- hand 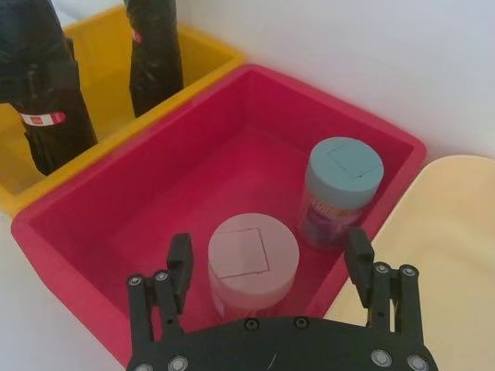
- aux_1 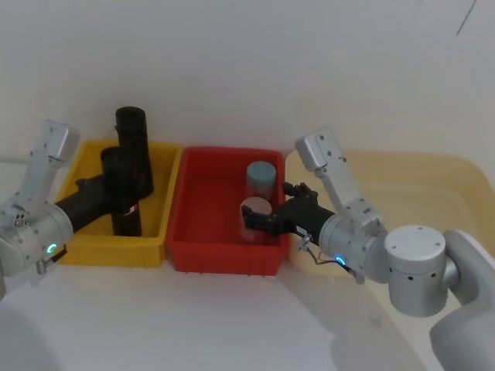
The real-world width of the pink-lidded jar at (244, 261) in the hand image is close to 4.7 cm.
